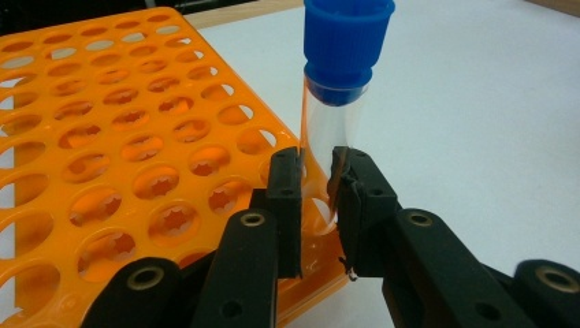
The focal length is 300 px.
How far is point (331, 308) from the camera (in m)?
0.13
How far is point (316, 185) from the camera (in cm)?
8.2
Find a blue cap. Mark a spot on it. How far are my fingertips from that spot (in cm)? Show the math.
Where the fingertips would meet: at (315, 184), depth ≈ 11.4 cm
Blue cap: at (346, 23), depth ≈ 4.4 cm
Forward = object depth - fingertip depth = 4.4 - 11.4 = -7.0 cm
Right of the fingertips ≈ -0.1 cm
Down from the fingertips ≈ -2.9 cm
Distance = √(forward² + right² + down²) = √((-7.0)² + (-0.1)² + (-2.9)²) = 7.6 cm
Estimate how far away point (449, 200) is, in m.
0.17
